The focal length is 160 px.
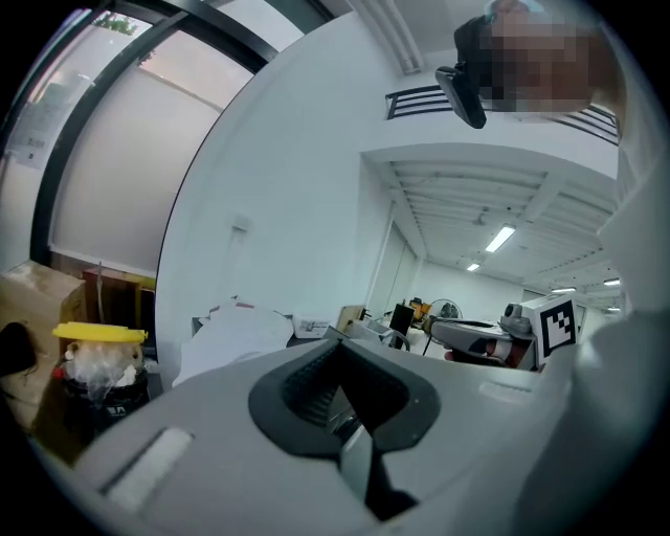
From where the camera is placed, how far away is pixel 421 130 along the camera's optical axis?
42.77 inches

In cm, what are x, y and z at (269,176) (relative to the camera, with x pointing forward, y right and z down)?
(86.2, -41.9, -54.8)

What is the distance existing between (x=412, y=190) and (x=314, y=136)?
1.81 meters

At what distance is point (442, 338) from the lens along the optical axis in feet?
0.55

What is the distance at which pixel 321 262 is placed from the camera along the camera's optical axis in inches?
55.63

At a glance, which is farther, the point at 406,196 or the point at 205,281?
the point at 406,196

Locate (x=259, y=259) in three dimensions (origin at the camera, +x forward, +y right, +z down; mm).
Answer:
(949, -499, -37)

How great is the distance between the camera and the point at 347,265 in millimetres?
1748

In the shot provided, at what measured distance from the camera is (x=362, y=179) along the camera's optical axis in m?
1.61

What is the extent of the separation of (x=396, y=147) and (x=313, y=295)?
160.5 cm

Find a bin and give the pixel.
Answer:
(99,382)

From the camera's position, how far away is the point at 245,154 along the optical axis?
713mm

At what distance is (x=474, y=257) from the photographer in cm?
366.0

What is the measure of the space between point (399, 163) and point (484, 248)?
3.15 meters

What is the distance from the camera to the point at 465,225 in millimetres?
2530

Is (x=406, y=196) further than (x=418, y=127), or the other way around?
(x=406, y=196)

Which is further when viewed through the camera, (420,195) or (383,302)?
(383,302)

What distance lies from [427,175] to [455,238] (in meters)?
2.21
